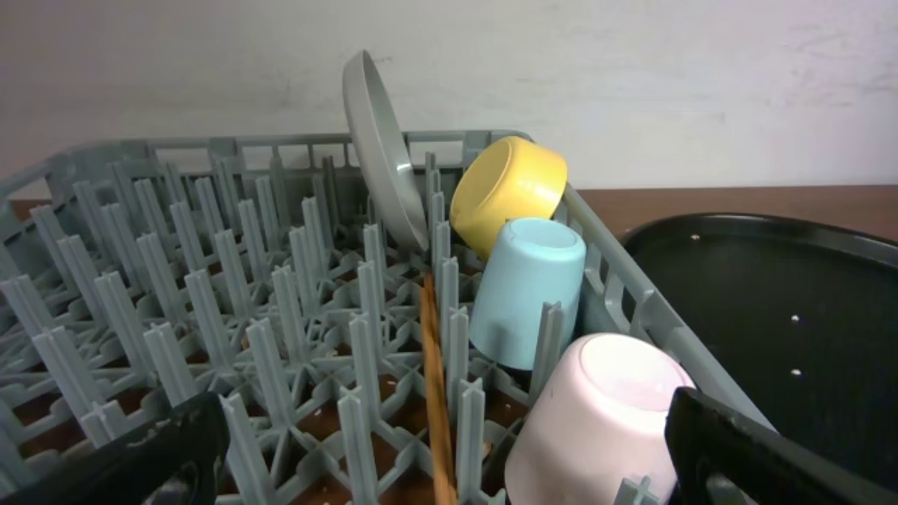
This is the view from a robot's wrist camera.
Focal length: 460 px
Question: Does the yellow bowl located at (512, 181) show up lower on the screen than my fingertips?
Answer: No.

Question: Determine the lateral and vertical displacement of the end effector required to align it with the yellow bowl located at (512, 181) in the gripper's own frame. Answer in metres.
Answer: Shift 0.050 m to the right and 0.038 m down.

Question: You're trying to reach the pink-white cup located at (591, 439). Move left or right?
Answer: Going by the photo, right.

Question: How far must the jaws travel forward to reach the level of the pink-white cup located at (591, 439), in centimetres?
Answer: About 5.8 cm, forward only.

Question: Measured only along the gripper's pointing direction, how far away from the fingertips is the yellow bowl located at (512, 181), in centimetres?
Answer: Around 28.6 cm to go.

